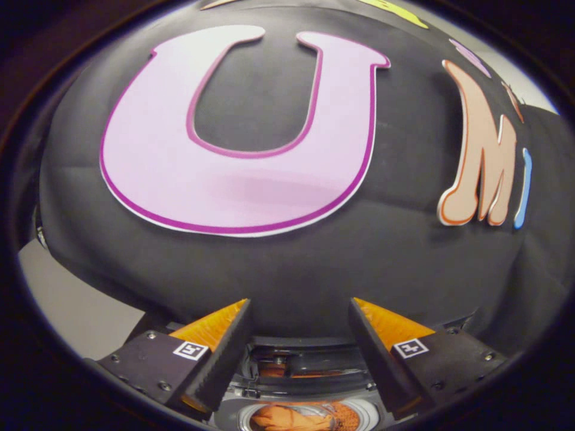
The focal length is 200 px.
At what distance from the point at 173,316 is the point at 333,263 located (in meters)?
0.174

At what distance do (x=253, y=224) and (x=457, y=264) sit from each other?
282 millimetres

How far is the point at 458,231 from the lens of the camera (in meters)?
0.176

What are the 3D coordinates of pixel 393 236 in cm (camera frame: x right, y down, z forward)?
(9.7, 2.2, 16.1)

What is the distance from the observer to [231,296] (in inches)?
6.04

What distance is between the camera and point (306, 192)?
0.455ft

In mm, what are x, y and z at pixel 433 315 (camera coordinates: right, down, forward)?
(241, 192, 217)

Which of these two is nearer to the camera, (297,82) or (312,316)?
(297,82)

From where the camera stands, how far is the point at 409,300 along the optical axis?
19.2 cm

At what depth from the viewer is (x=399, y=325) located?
0.287 feet

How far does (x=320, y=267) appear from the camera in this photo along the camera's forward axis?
0.159 metres

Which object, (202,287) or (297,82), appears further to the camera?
(202,287)

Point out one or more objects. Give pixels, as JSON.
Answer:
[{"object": "washing machine", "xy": [301, 383]}]

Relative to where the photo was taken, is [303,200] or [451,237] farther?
[451,237]

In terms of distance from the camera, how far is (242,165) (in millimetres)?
128

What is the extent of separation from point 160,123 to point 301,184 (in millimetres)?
125

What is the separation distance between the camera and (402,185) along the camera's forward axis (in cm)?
14.8

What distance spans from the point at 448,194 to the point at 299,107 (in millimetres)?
176
